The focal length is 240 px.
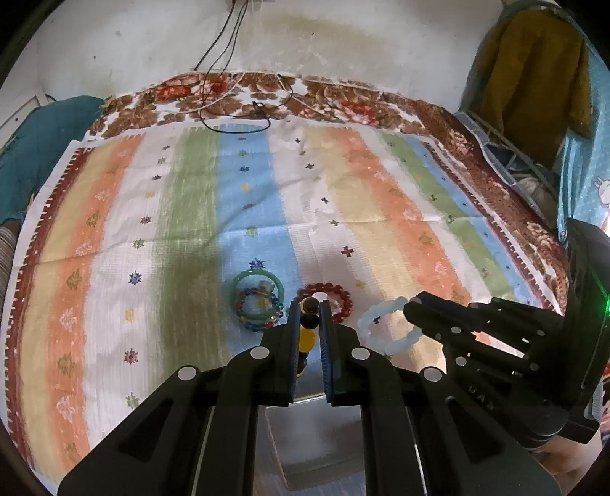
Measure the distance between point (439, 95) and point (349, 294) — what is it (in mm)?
1234

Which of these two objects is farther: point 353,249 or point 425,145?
point 425,145

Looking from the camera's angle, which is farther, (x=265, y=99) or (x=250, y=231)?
(x=265, y=99)

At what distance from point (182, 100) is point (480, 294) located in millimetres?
997

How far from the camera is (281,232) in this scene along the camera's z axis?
1.217ft

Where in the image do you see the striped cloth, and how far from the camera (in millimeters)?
(190, 229), 341 millimeters

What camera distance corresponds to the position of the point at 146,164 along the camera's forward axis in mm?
406

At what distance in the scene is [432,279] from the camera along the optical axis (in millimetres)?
383

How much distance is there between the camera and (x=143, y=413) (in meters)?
0.042

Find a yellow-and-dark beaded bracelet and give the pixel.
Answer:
(307, 335)

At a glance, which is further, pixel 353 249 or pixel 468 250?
pixel 468 250

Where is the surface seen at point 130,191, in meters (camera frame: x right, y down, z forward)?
(-0.355, -0.121, 0.356)

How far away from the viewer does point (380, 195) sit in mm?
489

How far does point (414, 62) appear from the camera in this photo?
0.742 metres

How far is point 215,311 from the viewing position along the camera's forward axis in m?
0.277

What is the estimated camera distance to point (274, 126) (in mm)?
581

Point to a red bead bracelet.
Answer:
(335, 297)

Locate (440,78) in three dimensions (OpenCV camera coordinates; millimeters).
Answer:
(674, -891, 808)

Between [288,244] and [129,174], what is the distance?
15.51 inches

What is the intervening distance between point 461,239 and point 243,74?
90.0cm

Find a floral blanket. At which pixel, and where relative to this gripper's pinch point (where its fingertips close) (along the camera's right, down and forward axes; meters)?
(343, 99), offset (0.129, -0.608, 0.610)

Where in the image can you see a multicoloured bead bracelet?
(259, 311)
